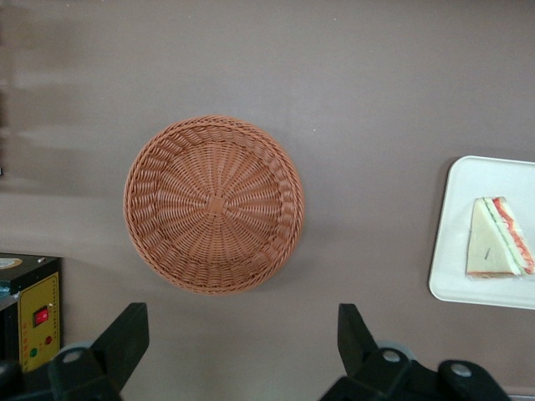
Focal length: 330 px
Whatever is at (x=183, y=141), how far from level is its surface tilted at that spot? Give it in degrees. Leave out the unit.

55

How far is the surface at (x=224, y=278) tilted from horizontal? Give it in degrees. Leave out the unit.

57

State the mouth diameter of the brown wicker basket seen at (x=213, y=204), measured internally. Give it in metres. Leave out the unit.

0.275

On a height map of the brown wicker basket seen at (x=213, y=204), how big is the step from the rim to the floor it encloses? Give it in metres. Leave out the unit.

0.044

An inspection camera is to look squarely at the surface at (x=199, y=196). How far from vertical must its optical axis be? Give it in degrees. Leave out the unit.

0

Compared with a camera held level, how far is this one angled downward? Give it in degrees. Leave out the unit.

83

